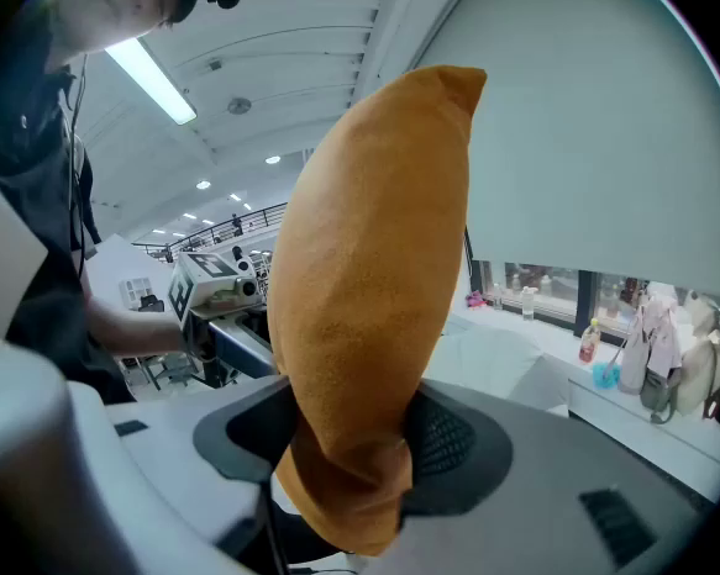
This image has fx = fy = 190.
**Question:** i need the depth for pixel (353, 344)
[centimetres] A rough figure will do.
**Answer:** That's 6 centimetres.

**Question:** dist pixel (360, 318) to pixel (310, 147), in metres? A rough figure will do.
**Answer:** About 3.03 metres, straight-line.

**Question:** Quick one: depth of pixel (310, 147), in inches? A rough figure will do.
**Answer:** Looks like 88 inches.

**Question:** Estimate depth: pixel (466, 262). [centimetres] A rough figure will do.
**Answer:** I'd say 154 centimetres.

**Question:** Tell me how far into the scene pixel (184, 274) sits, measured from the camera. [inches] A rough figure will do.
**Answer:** It's roughly 6 inches from the lens.

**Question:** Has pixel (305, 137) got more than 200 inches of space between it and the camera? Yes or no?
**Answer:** no

